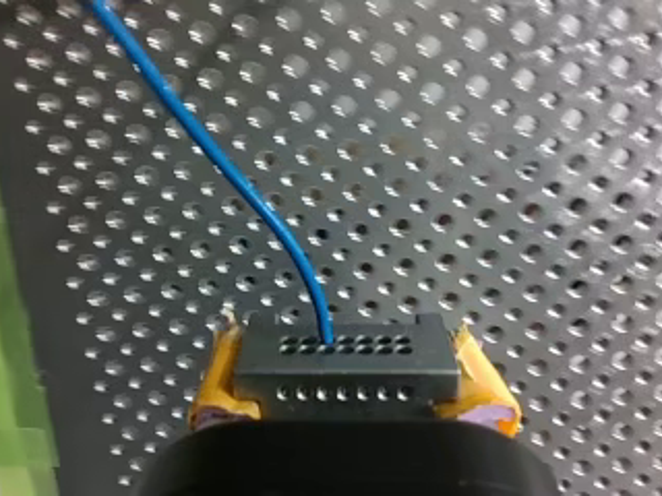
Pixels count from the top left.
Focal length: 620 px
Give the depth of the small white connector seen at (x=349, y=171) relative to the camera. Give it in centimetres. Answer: No small white connector in view, so I can't say.
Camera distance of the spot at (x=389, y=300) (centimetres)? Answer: The camera's distance to the spot at (x=389, y=300) comes out to 31.0 centimeters.
